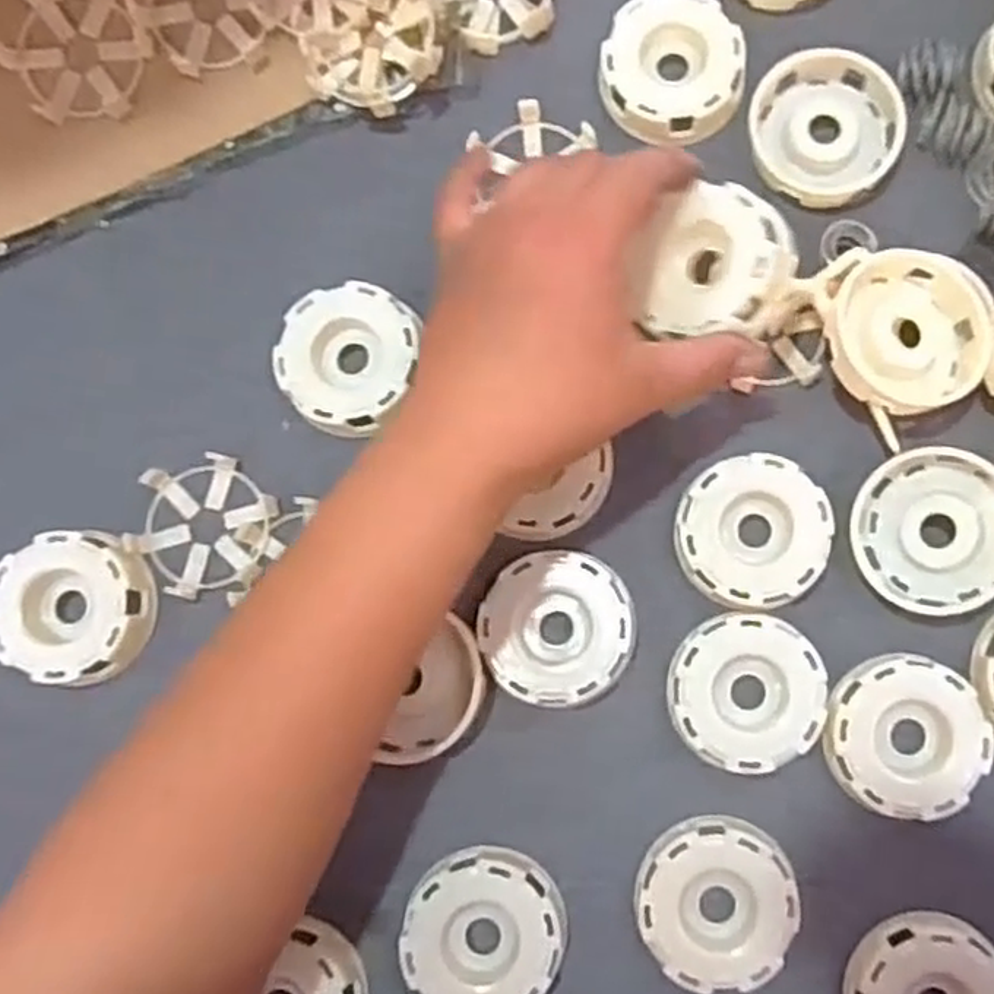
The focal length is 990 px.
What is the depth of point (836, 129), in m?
0.445
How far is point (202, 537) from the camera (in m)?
0.435
